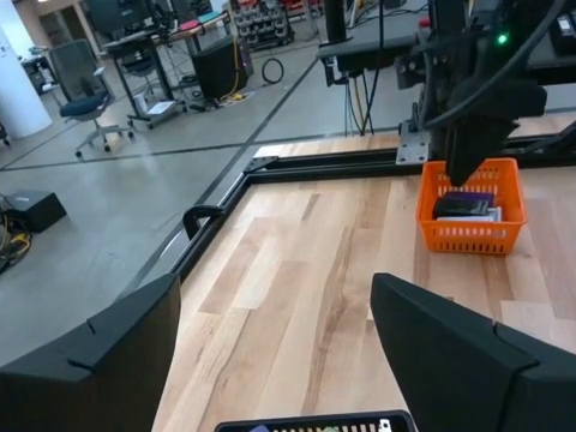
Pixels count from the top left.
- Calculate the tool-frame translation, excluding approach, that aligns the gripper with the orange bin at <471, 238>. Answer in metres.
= 0.258 right, then 0.121 down
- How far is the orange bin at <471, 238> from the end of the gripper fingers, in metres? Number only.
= 0.433
